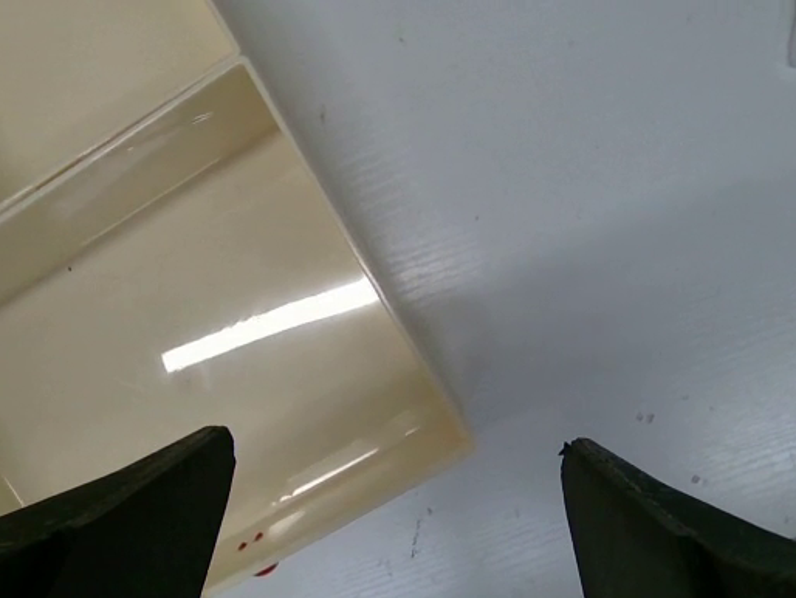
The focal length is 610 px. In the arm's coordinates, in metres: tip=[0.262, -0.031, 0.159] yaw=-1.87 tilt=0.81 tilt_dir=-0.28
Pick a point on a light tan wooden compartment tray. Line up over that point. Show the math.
Light tan wooden compartment tray: pixel (161, 290)
Spot straight below the gripper: (414, 391)
Error right in the image ≈ -0.123 m
Error up in the image ≈ 0.048 m
Image right, in the arm's axes = (cos(yaw), sin(yaw)) = (cos(-1.87), sin(-1.87)) = (-0.295, -0.956)
Image up, in the arm's axes = (-sin(yaw), cos(yaw)) = (0.956, -0.295)
Move = error right · image right + error up · image up = -0.123 · (-0.295, -0.956) + 0.048 · (0.956, -0.295) = (0.082, 0.103) m
New position = tip + move = (0.262, -0.031) + (0.082, 0.103) = (0.344, 0.072) m
Length of the move = √(0.082² + 0.103²) = 0.132 m
Lined up already (within 0.02 m)? 0.132 ≥ 0.02, so no
